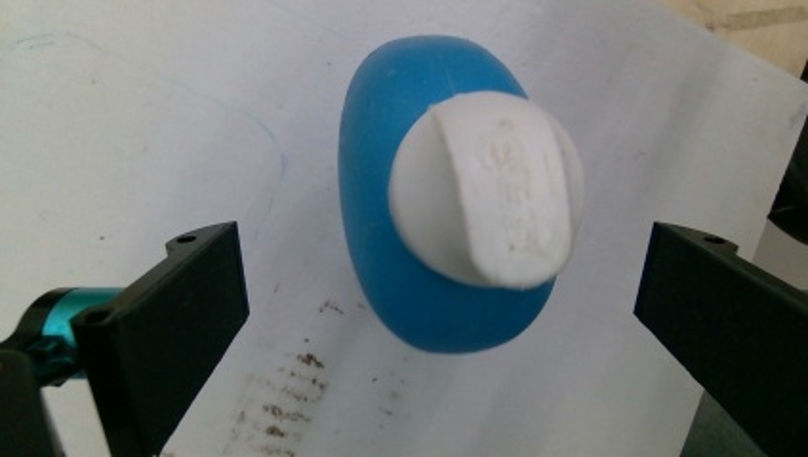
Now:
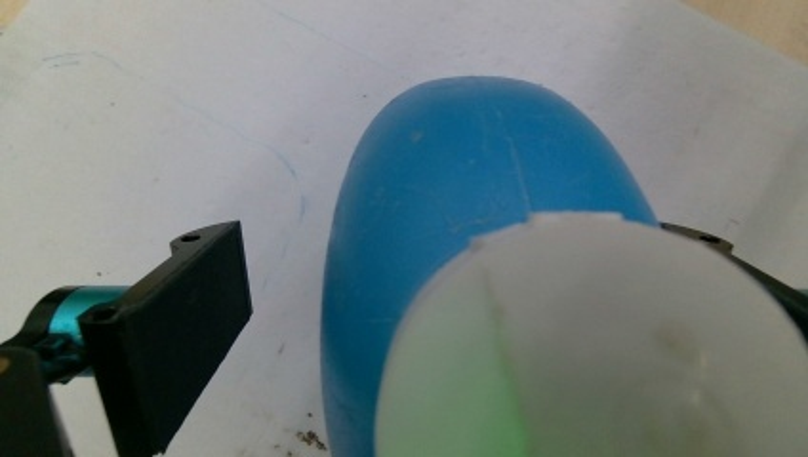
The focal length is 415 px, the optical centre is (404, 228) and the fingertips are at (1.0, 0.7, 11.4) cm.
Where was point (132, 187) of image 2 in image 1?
[123, 157]
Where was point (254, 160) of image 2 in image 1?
[235, 126]
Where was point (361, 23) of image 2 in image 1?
out of view
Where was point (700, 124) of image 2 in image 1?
[612, 74]
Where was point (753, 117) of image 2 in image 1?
[653, 66]
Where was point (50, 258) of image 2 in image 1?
[52, 227]
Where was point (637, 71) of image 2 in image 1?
[560, 31]
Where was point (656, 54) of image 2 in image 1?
[574, 16]
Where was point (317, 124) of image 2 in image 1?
[289, 91]
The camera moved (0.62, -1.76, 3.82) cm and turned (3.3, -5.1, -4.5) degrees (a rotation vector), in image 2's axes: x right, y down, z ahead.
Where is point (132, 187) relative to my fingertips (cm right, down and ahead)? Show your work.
In image 1: (123, 157)
Lens distortion: small
Without the rotation = (123, 157) rotated by (-3.3, 5.1, 4.5) degrees = (181, 165)
Disparity in x = 181 − 132 = 49 px
Pixels from centre = 181 − 404 = -223 px
Depth = (focal length × move right − pixels from centre × move ahead) ÷ disparity = (415 × 0.62 − (-223) × 3.82) ÷ 49 = (257.3 − (-851.86)) ÷ 49 = 1109.16 ÷ 49 = 22.6 cm
Right of the camera = (x − centre x) × depth ÷ focal length = (132 − 404) × 22.6 ÷ 415 = -14.8 cm
Down from the camera = (y − centre y) × depth ÷ focal length = (187 − 228) × 22.6 ÷ 415 = -2.2 cm
From the fingertips = (right, down, depth) − fingertips = (-14.8, -2.2, 22.6) − (1.0, 0.7, 11.4) = (-15.8, -2.9, 11.2) cm
Would closing now pinch that exact spot? no
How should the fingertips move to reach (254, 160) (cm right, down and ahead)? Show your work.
In image 1: (235, 126)
Lens distortion: small
Without the rotation = (235, 126) rotated by (-3.3, 5.1, 4.5) degrees = (286, 143)
Disparity in x = 286 − 254 = 32 px
Pixels from centre = 286 − 404 = -118 px
Depth = (focal length × move right − pixels from centre × move ahead) ÷ disparity = (415 × 0.62 − (-118) × 3.82) ÷ 32 = (257.3 − (-450.76)) ÷ 32 = 708.06 ÷ 32 = 22.1 cm
Right of the camera = (x − centre x) × depth ÷ focal length = (254 − 404) × 22.1 ÷ 415 = -8.0 cm
Down from the camera = (y − centre y) × depth ÷ focal length = (160 − 228) × 22.1 ÷ 415 = -3.6 cm
From the fingertips = (right, down, depth) − fingertips = (-8.0, -3.6, 22.1) − (1.0, 0.7, 11.4) = (-9.0, -4.3, 10.7) cm
Would closing now pinch that exact spot? no
